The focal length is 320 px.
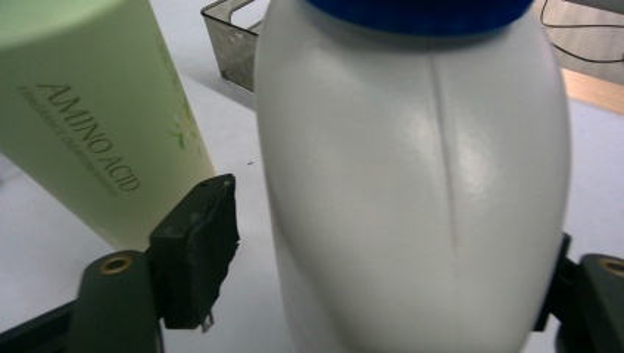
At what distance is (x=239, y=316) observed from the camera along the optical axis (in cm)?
21.4

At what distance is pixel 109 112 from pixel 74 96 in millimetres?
12

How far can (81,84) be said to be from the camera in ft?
0.342

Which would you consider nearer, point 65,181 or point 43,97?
point 43,97

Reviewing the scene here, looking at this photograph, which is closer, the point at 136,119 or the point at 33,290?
the point at 136,119

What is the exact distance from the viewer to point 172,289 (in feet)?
0.226

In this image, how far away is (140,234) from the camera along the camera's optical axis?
168mm

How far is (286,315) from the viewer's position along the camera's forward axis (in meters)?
0.213

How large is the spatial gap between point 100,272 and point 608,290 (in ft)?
0.320

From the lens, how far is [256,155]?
0.300 meters

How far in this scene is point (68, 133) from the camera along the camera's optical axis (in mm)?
112

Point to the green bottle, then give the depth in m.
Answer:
(94, 111), 0.112 m

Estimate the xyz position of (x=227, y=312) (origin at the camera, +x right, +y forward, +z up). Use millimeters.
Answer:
(-57, 216, -92)

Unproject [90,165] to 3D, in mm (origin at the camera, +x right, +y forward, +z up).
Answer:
(-87, 125, 4)

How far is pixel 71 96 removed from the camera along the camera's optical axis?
0.104 metres

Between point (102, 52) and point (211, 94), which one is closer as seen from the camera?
point (102, 52)

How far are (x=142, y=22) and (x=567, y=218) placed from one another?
316mm

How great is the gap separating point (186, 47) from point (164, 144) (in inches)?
12.71

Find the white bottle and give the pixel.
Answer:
(412,183)
